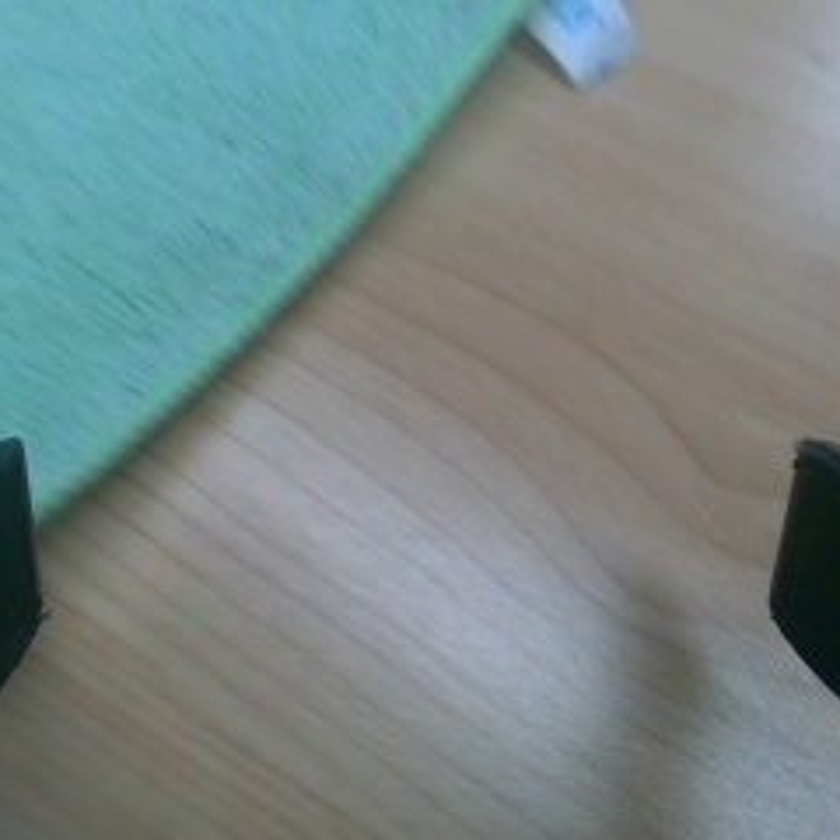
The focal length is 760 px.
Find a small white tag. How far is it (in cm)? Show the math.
Position in the image: (586, 36)
Edges: (537, 43), (635, 43)
Span in the image = 635 - 537 = 98 px
Physical span ≈ 2.2 cm
Depth = focal length · physical span / span in the image = 760 · 2.2 / 98 = 17.1 cm
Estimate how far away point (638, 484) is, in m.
0.12
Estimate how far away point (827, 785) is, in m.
0.10
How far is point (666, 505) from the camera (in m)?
0.12
